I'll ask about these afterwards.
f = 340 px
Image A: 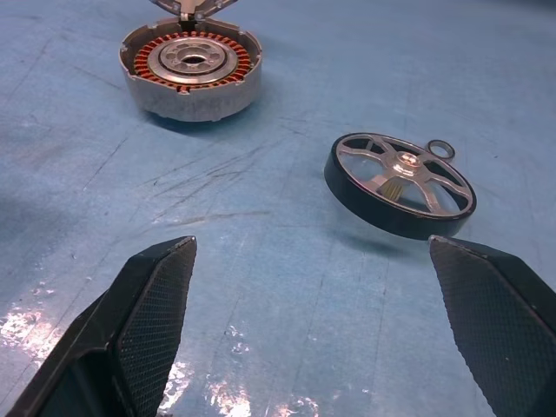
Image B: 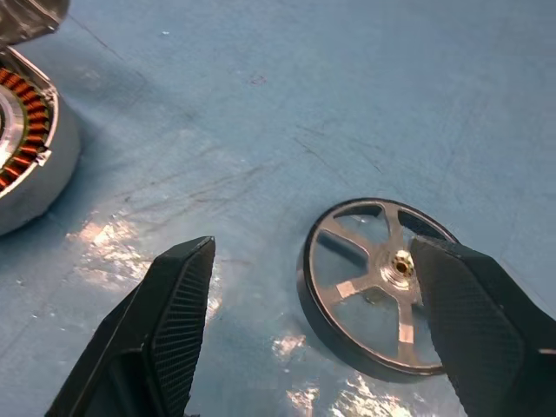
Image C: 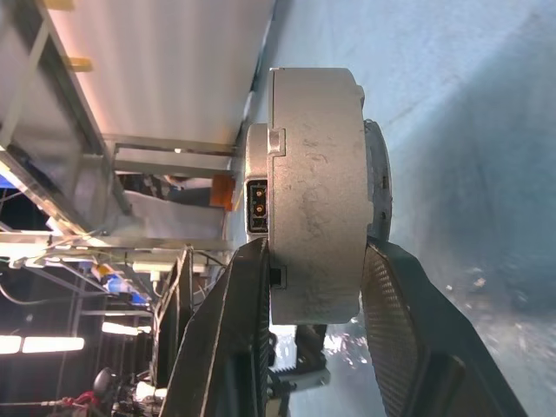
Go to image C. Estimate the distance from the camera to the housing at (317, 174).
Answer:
around 3.5 inches
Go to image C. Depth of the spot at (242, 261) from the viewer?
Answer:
around 3.1 inches
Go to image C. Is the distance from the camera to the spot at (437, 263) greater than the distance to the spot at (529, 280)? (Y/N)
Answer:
Y
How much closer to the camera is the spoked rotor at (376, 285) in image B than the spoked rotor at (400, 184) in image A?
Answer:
1.4 inches
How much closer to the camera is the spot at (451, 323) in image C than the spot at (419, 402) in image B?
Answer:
4.2 inches
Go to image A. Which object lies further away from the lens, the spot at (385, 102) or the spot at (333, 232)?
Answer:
the spot at (385, 102)
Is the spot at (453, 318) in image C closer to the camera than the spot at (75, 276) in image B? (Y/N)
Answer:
Y
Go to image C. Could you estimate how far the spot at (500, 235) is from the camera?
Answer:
around 5.0 inches
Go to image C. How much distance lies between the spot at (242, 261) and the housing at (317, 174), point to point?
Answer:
around 1.2 inches
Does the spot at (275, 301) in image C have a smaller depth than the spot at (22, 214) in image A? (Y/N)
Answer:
Y
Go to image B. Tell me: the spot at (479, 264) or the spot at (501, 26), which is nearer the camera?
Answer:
the spot at (479, 264)
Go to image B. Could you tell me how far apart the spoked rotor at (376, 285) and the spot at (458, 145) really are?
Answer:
around 5.2 inches
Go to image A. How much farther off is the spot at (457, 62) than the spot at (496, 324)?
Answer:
around 11.3 inches
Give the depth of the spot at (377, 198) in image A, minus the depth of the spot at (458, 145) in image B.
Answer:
-2.0 inches
